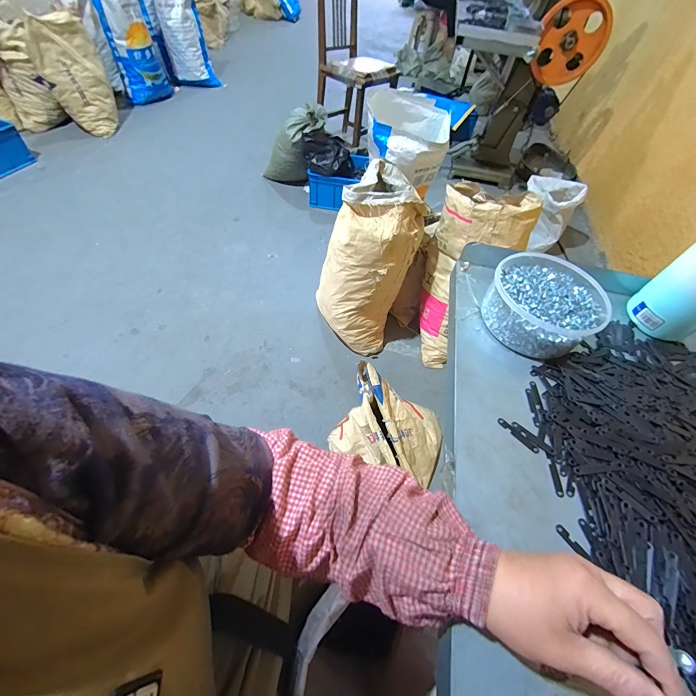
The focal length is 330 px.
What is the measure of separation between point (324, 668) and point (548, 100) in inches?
110.94

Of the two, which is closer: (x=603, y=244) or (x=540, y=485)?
(x=540, y=485)

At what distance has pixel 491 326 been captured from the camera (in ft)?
1.531

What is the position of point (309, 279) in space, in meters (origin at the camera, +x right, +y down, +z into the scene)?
(-0.194, -0.342, 1.638)

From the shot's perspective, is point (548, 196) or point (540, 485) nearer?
point (540, 485)

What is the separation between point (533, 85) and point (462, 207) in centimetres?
153.0

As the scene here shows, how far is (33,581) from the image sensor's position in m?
0.132

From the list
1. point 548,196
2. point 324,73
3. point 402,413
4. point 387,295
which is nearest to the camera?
point 402,413

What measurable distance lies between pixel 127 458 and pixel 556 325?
46.7cm

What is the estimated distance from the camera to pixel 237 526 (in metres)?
0.271

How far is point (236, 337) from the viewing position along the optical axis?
1432 millimetres

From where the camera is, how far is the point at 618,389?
0.422 m

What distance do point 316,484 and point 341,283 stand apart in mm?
988

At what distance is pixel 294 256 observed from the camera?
5.732 feet

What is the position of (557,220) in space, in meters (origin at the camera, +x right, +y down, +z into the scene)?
(1.146, -0.699, 1.806)

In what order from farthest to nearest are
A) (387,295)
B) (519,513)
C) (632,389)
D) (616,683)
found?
(387,295) > (632,389) > (519,513) > (616,683)

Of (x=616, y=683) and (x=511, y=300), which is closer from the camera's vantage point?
(x=616, y=683)

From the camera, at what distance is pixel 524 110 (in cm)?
207.2

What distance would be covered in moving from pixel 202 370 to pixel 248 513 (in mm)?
1161

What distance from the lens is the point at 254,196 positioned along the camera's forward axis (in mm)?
2059

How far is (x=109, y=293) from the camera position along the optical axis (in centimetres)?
152.8

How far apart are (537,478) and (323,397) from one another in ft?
3.248

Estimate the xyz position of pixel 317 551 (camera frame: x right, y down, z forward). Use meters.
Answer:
(-0.027, 0.180, 0.291)
